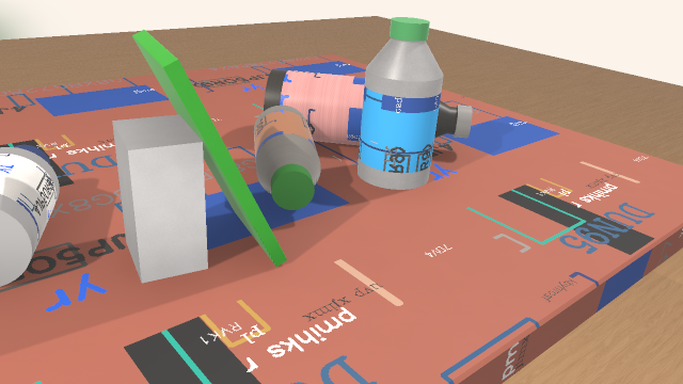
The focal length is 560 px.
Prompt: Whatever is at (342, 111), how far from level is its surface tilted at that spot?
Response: 75 degrees

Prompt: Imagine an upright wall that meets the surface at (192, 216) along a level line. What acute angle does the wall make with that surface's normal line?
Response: 90 degrees

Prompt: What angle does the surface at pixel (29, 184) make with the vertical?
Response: 42 degrees

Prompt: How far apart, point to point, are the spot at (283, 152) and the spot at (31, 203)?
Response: 16.4 cm

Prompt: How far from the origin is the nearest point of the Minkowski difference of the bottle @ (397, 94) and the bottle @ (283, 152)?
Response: 3.9 cm

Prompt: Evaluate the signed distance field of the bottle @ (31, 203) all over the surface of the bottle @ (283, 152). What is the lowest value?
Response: 13.3 cm

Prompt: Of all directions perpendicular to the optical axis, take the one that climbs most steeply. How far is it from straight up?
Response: 26 degrees

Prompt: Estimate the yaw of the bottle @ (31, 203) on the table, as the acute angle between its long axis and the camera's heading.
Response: 16 degrees

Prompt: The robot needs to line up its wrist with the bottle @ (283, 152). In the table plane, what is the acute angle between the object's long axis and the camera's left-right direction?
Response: 81 degrees

